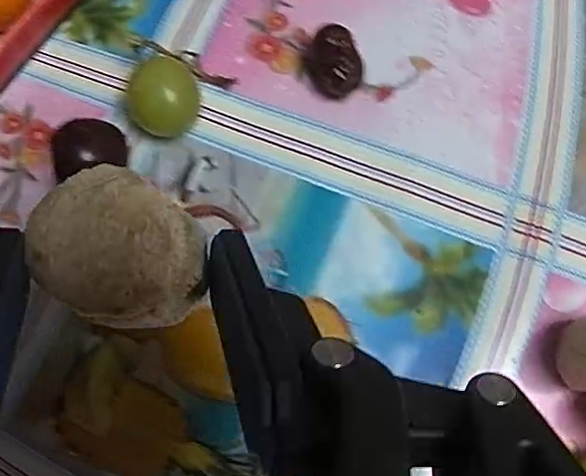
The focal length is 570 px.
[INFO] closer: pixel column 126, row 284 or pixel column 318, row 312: pixel column 126, row 284
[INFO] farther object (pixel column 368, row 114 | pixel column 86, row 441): pixel column 368, row 114
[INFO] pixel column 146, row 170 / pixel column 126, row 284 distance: 3.8 in
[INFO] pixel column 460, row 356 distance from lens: 7.0 in
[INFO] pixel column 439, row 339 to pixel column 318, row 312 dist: 1.6 in
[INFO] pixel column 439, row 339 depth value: 7.0 in
